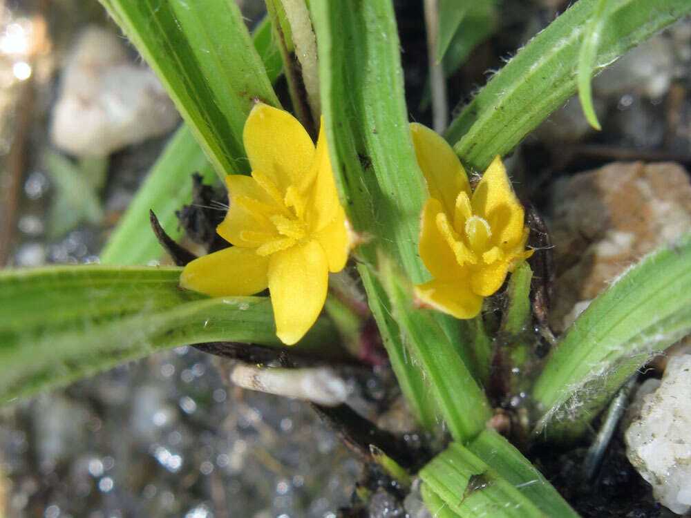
Please determine how far apart the yellow stamen at (x=455, y=241) and the yellow flower at (x=279, y=225) are. [metres] Digits only.
=> 0.016
What is the maximum extent of the yellow flower at (x=279, y=225)? [metres] Digits only.
=> 0.021
Work out how far the yellow petal at (x=322, y=188) is from the camera's viewpoint. [metres] Digits only.
=> 0.073
Compute the real length of the yellow petal at (x=322, y=188). [metres] Digits only.
=> 0.010
Depth estimate for the yellow flower at (x=279, y=225), please. [metres] Digits only.
=> 0.071
what is distance of the yellow stamen at (x=455, y=241) to the camera
[metres] Digits only.
=> 0.070
